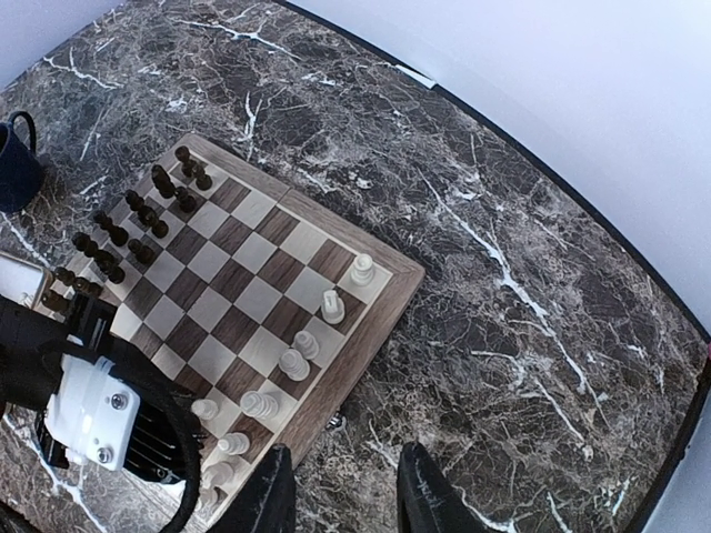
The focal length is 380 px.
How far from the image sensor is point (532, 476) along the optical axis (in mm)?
274

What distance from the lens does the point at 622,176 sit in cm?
33.9

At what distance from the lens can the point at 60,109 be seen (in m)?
0.424

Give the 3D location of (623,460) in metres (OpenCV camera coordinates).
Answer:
(0.277, 0.192, 0.274)

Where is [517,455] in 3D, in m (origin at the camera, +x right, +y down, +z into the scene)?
(0.150, 0.165, 0.281)

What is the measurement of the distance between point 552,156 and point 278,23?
0.427 meters

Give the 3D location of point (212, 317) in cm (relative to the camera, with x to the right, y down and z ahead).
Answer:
(-10.7, 4.0, 29.5)

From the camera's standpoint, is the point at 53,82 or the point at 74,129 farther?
the point at 53,82

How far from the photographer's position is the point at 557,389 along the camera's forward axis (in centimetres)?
30.3

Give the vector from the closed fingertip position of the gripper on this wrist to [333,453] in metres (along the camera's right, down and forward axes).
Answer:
(-0.009, 0.099, 0.189)

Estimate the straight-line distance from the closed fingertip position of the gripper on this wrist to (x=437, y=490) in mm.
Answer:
32

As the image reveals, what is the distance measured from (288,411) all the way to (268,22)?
20.81 inches

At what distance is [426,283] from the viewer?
339 millimetres

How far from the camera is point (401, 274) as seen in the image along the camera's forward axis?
30.9 centimetres

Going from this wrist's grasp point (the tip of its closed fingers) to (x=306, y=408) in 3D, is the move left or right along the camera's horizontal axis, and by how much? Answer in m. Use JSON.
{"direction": "left", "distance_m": 0.029}

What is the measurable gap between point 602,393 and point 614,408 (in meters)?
0.023

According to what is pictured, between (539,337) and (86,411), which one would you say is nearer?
(86,411)

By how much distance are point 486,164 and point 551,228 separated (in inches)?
3.94

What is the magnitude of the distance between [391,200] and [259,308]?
167mm

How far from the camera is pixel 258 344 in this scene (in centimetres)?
28.6

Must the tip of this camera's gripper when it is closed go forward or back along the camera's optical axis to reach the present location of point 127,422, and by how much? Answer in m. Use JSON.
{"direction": "forward", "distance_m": 0.040}

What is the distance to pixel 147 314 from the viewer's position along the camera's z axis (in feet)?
0.964

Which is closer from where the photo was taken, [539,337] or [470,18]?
[539,337]

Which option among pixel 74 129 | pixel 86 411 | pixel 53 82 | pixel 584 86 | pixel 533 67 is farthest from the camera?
pixel 53 82

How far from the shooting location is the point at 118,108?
0.418m

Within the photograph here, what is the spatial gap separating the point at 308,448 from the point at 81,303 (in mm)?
184

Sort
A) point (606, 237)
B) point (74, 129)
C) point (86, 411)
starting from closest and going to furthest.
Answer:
point (86, 411), point (606, 237), point (74, 129)
